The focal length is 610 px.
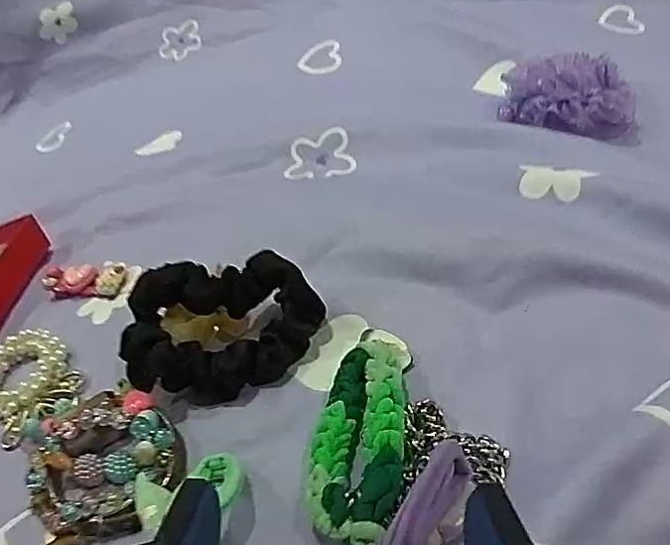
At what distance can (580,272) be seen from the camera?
232mm

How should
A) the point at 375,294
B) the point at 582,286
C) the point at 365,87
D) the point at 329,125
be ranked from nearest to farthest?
the point at 582,286, the point at 375,294, the point at 329,125, the point at 365,87

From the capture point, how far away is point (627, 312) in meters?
0.214

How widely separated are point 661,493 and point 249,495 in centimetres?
13.2

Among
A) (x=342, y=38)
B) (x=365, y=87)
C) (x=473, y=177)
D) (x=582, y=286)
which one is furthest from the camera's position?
(x=342, y=38)

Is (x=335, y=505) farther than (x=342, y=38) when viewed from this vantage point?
No

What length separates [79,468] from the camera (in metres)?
0.216

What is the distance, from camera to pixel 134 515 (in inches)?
7.80

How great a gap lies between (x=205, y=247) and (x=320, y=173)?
79 millimetres

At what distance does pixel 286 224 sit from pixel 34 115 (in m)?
0.372

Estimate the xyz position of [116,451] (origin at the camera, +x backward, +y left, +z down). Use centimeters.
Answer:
(-22.2, 8.6, 6.9)

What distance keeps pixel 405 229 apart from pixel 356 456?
119 mm

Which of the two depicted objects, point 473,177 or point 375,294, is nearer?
point 375,294

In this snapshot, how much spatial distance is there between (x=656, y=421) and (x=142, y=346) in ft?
0.638

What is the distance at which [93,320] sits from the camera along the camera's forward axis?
0.310 metres

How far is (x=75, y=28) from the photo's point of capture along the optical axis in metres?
0.535

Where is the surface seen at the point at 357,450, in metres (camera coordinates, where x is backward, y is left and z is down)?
(-0.199, -0.008, 0.060)

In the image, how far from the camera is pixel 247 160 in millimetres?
378

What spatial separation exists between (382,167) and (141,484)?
0.215 metres

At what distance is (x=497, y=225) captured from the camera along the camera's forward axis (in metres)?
0.264

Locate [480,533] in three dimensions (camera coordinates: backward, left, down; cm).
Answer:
(-10.4, -2.7, 4.8)

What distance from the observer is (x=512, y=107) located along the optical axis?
0.342 m

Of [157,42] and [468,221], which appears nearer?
[468,221]
